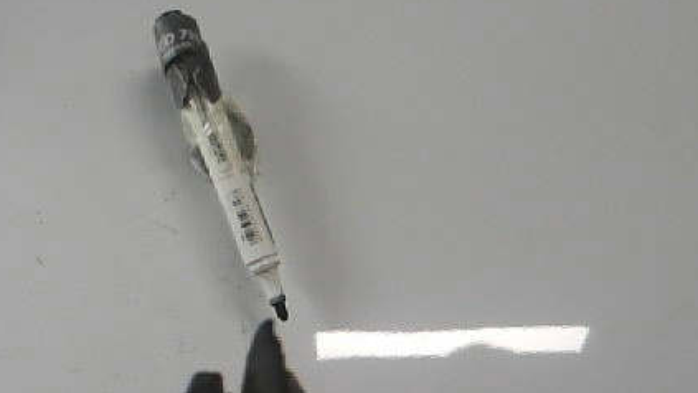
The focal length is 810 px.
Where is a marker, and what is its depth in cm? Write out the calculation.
Pixel: (221, 182)
Edges: (177, 11), (280, 319)
Apparent size = sqrt((280 - 177)^2 + (319 - 11)^2) = 325 px
Actual size ≈ 13.5 cm
Distance from the camera = focal length * actual size / apparent size = 810 * 13.5 / 325 = 33.6 cm
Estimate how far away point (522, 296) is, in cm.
34.0
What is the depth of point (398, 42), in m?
0.363
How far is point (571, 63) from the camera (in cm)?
35.8
